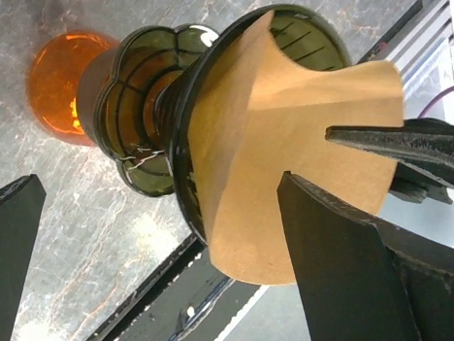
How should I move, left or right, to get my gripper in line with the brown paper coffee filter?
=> right
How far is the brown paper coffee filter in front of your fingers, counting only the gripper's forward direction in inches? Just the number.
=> 0.9
